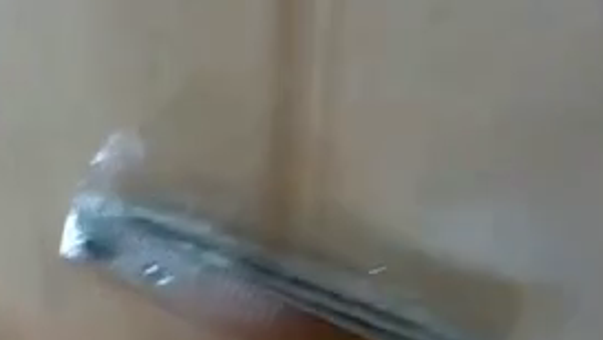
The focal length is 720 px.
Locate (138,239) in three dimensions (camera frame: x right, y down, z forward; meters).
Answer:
(-0.029, 0.012, 0.127)

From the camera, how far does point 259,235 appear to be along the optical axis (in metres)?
0.124

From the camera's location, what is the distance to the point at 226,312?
129 mm

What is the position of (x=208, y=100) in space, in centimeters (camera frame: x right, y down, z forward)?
(-1.5, -1.1, 11.4)

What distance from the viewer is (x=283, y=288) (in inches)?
4.99

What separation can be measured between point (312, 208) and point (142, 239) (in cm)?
3.1

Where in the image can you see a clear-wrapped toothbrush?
(294,288)

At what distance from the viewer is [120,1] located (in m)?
0.108

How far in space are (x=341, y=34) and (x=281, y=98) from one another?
0.042ft

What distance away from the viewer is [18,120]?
0.119 metres

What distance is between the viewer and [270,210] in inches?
4.79

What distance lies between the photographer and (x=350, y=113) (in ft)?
0.370

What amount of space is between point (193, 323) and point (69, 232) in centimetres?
2.9

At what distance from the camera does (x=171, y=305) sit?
0.131 m
